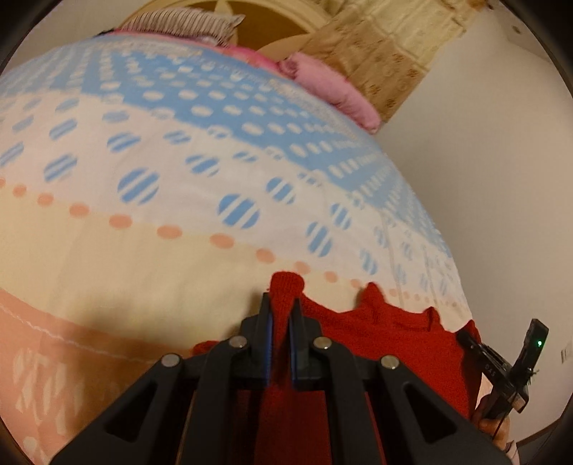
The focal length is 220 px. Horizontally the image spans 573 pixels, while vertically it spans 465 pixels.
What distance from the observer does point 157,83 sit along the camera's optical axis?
0.227 m

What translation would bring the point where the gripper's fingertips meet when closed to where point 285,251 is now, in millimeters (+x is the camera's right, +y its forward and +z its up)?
(5, 29, 29)

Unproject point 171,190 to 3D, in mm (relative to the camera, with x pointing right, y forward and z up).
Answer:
(-73, 133, 36)

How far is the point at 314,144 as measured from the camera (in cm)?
35.1

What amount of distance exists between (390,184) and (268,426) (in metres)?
0.556

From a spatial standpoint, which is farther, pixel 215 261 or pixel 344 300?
pixel 344 300

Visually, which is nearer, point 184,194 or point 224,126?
point 184,194

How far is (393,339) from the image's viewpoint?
166 millimetres

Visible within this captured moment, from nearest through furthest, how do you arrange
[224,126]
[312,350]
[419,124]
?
[312,350]
[224,126]
[419,124]

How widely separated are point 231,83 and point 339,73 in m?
1.125

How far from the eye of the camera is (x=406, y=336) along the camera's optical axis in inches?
6.86

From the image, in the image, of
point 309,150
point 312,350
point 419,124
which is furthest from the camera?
point 419,124

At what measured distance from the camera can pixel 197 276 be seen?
114 millimetres

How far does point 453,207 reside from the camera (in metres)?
1.202

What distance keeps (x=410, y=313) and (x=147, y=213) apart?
26.2cm

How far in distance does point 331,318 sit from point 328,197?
141 millimetres

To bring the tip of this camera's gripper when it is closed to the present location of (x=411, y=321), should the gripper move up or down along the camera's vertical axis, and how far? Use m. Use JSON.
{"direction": "down", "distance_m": 0.050}

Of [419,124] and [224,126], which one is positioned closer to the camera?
[224,126]

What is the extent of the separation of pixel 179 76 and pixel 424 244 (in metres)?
0.563

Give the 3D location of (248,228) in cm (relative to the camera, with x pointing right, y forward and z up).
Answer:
(-2.1, 15.1, 1.1)

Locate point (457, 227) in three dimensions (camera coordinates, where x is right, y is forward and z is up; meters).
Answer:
(1.241, 1.153, 0.115)

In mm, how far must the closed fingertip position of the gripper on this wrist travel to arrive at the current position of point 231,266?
36

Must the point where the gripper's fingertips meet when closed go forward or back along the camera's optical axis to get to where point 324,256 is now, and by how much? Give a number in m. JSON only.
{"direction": "forward", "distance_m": 0.050}

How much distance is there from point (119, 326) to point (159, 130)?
174 mm

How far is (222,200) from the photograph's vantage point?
152 millimetres

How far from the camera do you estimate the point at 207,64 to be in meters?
0.396

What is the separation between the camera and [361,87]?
111.4cm
